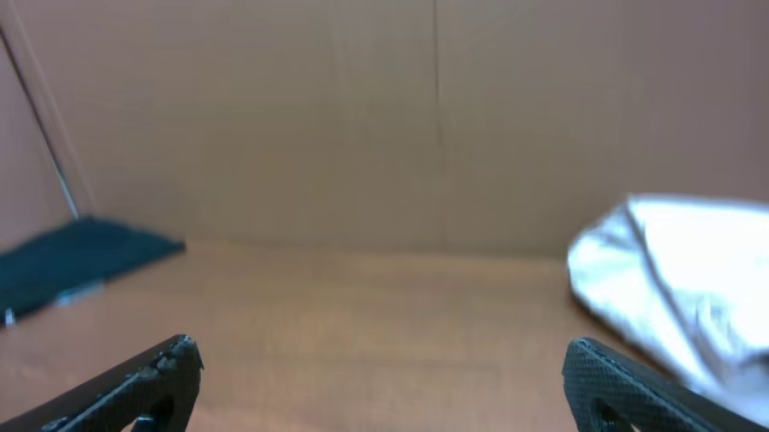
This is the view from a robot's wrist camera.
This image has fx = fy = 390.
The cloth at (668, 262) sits 37.8 cm from the camera.
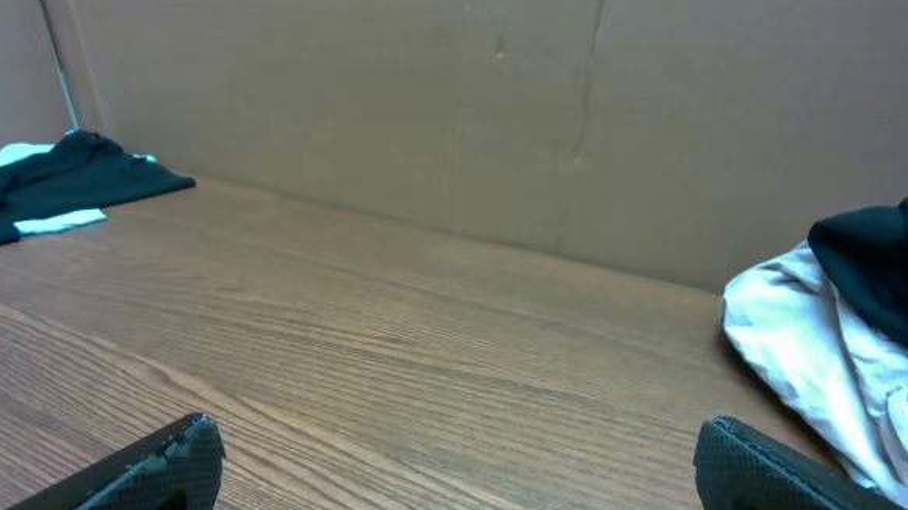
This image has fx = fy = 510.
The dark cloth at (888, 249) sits 36.3 cm from the camera.
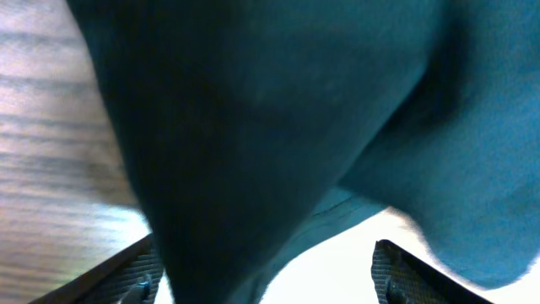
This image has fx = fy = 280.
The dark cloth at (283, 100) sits 9.5 cm from the camera.
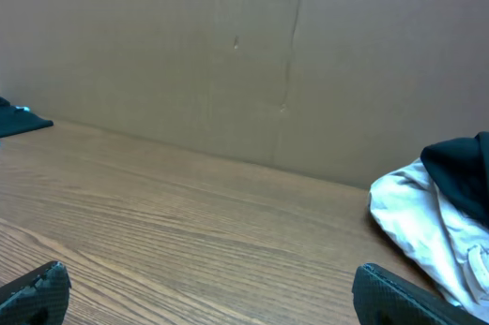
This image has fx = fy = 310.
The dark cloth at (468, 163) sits 36.3 cm from the camera.
